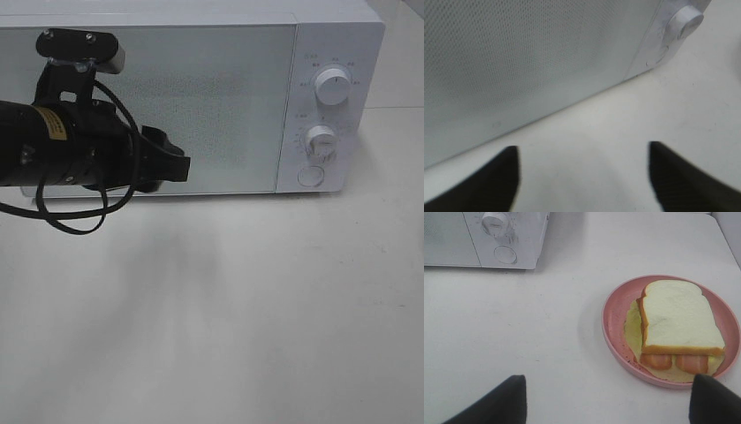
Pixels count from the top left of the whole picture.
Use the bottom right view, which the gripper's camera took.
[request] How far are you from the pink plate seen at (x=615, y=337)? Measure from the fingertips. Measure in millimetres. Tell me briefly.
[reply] The separation between the fingertips and the pink plate seen at (x=615, y=337) measures 312 millimetres.
